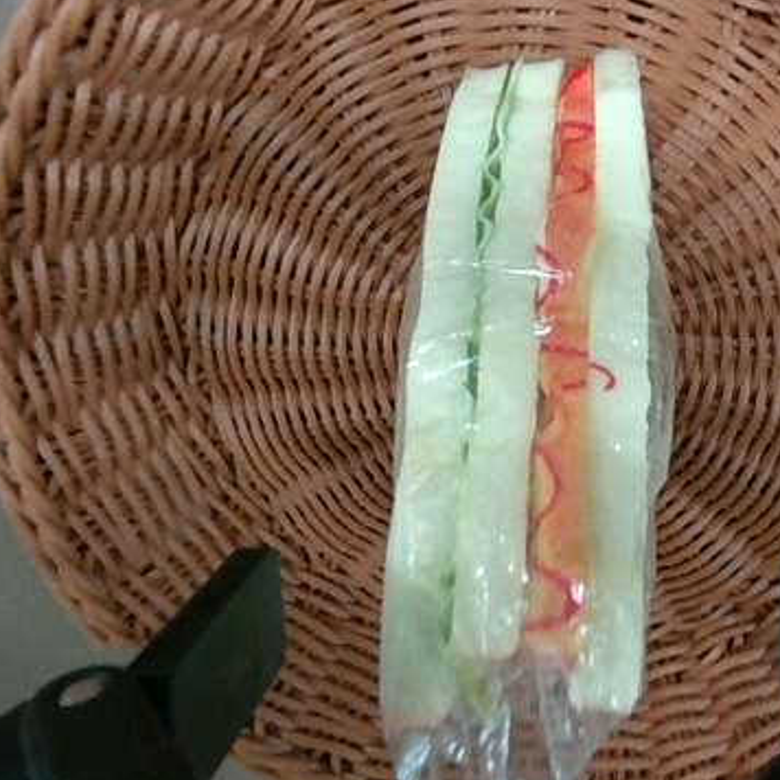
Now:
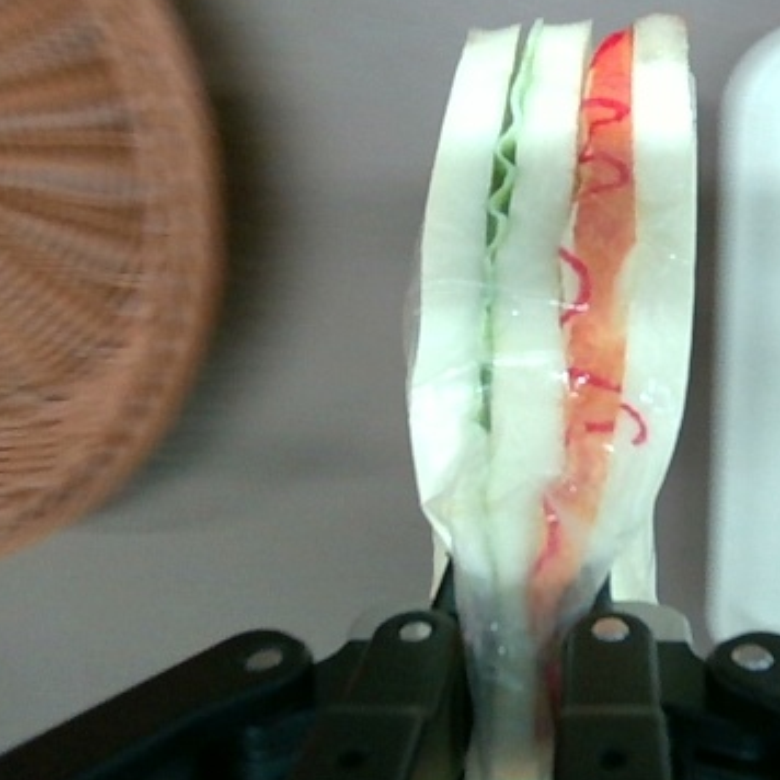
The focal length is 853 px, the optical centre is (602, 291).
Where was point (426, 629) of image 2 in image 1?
on the gripper
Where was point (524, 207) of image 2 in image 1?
moved
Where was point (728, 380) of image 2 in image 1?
out of view
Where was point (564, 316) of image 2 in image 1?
moved
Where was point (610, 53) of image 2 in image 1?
moved
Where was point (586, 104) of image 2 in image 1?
moved
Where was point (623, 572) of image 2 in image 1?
moved
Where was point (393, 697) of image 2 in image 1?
on the gripper
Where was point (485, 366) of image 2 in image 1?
moved
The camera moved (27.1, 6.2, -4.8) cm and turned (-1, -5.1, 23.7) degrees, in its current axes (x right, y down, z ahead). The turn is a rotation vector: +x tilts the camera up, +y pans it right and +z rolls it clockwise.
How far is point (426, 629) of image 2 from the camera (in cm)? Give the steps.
Match in image 1: it moves with the camera, so can't triangulate
Depth by eye ≈ 11.6 cm
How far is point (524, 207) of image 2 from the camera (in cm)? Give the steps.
Match in image 1: it moved, so can't triangulate
Depth by eye ≈ 13.5 cm
